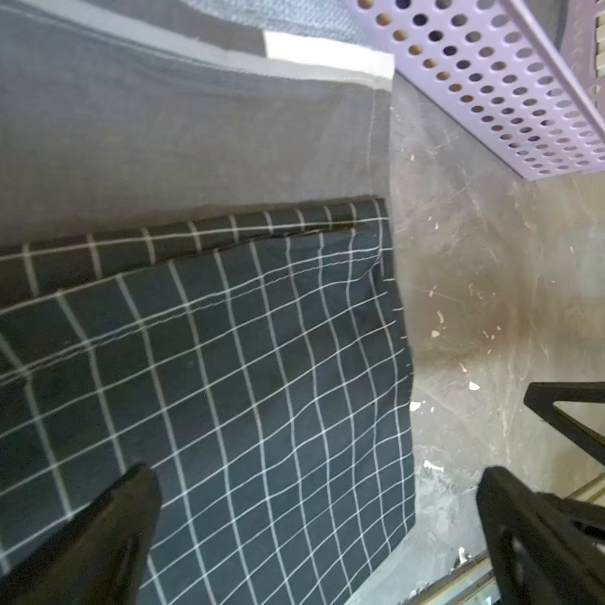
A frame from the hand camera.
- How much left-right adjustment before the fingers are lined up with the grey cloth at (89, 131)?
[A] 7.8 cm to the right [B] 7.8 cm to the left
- B
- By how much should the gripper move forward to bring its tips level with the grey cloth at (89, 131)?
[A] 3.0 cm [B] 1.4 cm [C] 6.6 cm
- C
